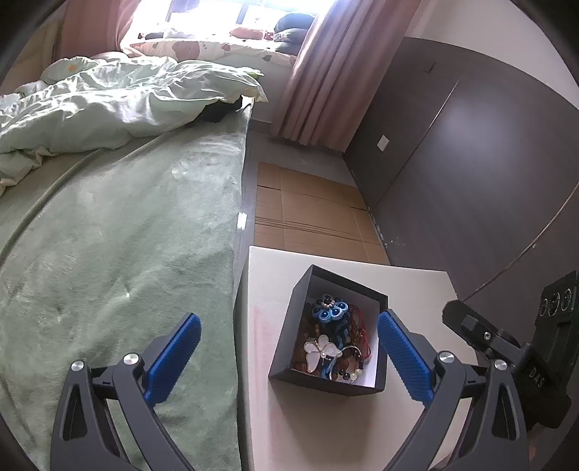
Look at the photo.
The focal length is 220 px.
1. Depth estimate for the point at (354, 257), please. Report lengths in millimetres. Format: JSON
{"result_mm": 1037}
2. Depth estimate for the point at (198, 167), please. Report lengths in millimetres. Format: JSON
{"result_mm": 383}
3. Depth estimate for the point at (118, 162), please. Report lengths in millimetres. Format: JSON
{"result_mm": 316}
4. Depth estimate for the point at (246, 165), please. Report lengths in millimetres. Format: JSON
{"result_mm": 1221}
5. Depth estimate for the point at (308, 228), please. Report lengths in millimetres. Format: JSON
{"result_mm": 1060}
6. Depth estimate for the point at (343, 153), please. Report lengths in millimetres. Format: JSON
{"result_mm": 1693}
